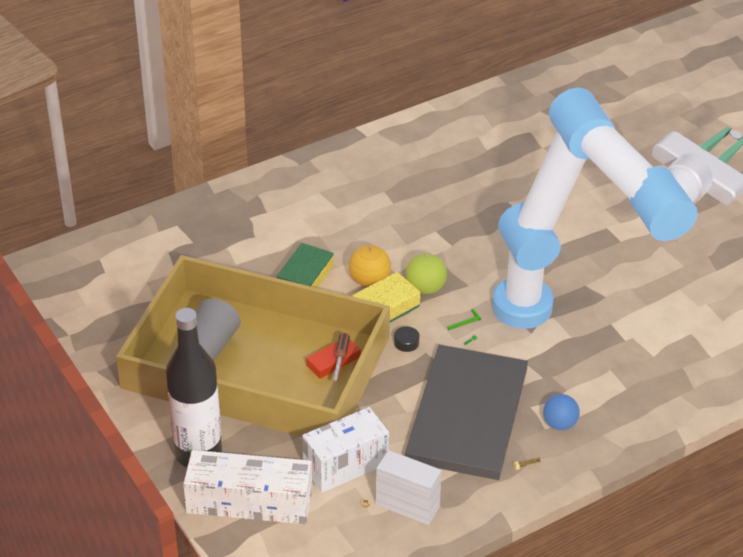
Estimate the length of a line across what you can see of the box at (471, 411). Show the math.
True span ≈ 15.3 cm
Edge pixels: (421, 399), (513, 422)
Span in the image = √((513 − 421)² + (422 − 399)²) = 95 px
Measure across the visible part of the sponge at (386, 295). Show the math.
True span ≈ 7.3 cm
Edge pixels: (379, 281), (398, 317)
Span in the image = √((398 − 379)² + (317 − 281)²) = 41 px
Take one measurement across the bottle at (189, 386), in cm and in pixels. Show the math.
True span ≈ 7.4 cm
Edge pixels: (167, 389), (216, 384)
Span in the image = √((216 − 167)² + (389 − 384)²) = 49 px
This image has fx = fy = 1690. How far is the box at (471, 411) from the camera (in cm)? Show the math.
Depth = focal length × true span / span in the image = 1690 × 15.3 / 95 = 272.2 cm
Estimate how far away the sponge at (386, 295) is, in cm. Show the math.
Depth = focal length × true span / span in the image = 1690 × 7.3 / 41 = 300.9 cm
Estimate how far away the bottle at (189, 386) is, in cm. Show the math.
Depth = focal length × true span / span in the image = 1690 × 7.4 / 49 = 255.2 cm
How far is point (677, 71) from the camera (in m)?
3.442
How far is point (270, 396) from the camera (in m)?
2.665
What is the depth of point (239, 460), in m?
2.572
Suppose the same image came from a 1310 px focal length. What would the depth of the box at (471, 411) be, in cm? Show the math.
Depth = focal length × true span / span in the image = 1310 × 15.3 / 95 = 211.0 cm
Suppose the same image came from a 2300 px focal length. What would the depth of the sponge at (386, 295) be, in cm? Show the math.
Depth = focal length × true span / span in the image = 2300 × 7.3 / 41 = 409.5 cm
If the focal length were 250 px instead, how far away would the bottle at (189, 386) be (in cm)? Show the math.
Depth = focal length × true span / span in the image = 250 × 7.4 / 49 = 37.8 cm
